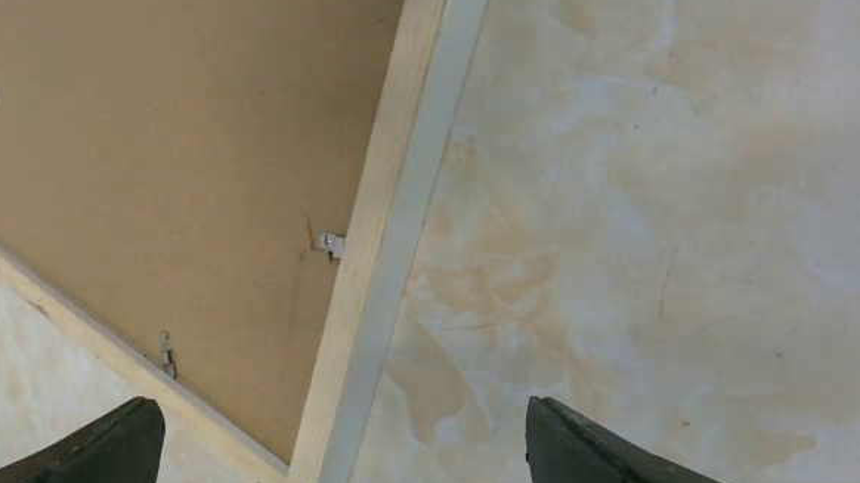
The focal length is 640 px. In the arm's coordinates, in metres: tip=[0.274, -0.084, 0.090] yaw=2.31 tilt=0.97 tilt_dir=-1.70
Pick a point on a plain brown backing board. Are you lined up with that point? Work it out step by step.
Plain brown backing board: pixel (181, 117)
Spot straight below the gripper: (505, 365)
Gap right in the picture ≈ -0.161 m
Gap up in the picture ≈ 0.090 m
Picture right, in the arm's axes = (cos(yaw), sin(yaw)) = (cos(2.31), sin(2.31)) = (-0.674, 0.739)
Picture up, in the arm's axes = (-sin(yaw), cos(yaw)) = (-0.739, -0.674)
Move = gap right × picture right + gap up × picture up = -0.161 × (-0.674, 0.739) + 0.090 × (-0.739, -0.674) = (0.042, -0.180) m
Goal = tip + move = (0.274, -0.084) + (0.042, -0.180) = (0.316, -0.264) m
Length of the move = √(0.042² + (-0.180)²) = 0.185 m
Lined up (within 0.02 m)? 0.185 ≥ 0.02, so no
